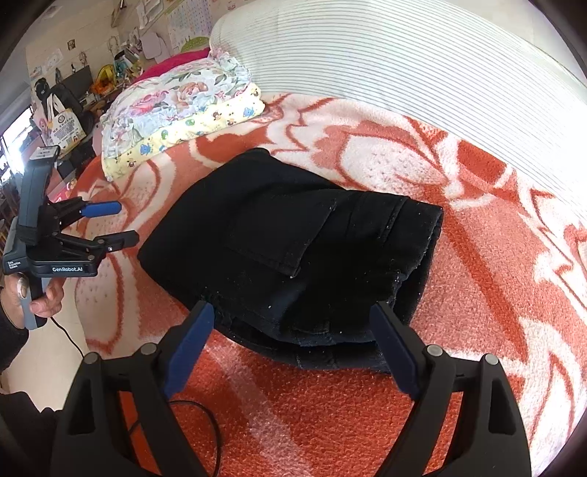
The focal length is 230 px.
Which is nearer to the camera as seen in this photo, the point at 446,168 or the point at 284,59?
the point at 446,168

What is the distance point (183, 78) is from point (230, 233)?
1.734 feet

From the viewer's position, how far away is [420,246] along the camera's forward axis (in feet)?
0.588

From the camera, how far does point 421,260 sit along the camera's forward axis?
179 millimetres

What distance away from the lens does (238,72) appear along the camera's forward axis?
49.4cm

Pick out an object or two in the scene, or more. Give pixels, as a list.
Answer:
- thin black cable (218, 438)

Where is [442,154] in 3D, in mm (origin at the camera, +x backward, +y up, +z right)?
(-369, 183, 317)

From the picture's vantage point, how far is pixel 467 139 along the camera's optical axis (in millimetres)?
319

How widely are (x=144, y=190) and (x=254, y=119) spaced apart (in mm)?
354

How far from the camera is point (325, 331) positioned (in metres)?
0.159

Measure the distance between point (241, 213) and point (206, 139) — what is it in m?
0.385

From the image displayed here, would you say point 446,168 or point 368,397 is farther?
point 446,168

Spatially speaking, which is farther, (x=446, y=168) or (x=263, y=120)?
(x=263, y=120)

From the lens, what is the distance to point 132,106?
0.403 meters

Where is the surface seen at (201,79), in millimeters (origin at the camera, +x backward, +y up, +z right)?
(-456, 436, -242)

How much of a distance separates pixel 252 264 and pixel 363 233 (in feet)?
0.378

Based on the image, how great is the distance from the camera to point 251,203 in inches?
11.37

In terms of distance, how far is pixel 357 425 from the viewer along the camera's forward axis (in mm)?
138
